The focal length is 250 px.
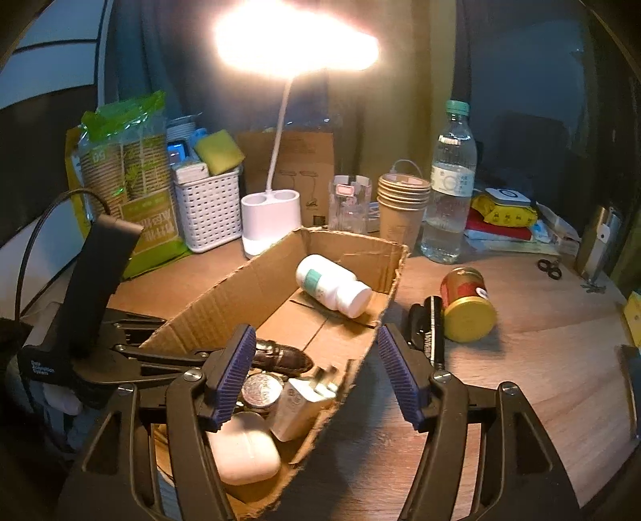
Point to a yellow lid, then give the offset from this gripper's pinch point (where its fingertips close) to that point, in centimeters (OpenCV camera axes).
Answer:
[468, 305], offset (13.6, 0.3, 6.3)

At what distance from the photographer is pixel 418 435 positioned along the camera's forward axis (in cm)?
14.3

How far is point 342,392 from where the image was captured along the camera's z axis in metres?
0.110

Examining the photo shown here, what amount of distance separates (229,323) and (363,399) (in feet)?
0.435

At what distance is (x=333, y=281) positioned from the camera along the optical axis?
23.5cm

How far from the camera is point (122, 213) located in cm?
25.6

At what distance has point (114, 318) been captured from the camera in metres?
0.144

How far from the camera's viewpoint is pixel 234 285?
20.8 centimetres

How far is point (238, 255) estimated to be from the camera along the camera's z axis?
36.0 cm

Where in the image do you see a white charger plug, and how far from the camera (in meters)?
(300,405), 0.099 meters

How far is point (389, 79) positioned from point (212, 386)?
1.650 ft

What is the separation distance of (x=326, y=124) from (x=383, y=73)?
0.507 feet

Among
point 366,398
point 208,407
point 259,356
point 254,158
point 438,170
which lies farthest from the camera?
point 254,158

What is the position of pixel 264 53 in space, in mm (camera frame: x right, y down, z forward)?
(-47, -186, 159)

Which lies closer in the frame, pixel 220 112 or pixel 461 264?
pixel 461 264

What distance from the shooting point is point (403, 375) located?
81 millimetres

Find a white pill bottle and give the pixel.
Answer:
(332, 287)

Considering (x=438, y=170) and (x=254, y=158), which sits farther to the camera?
(x=254, y=158)

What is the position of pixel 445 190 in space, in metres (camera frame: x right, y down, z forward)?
(0.168, -0.094, 0.283)

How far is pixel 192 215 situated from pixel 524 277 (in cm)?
52.7

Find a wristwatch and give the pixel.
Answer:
(276, 357)

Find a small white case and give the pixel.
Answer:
[244,453]

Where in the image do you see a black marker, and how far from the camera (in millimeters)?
(434, 333), 189 millimeters
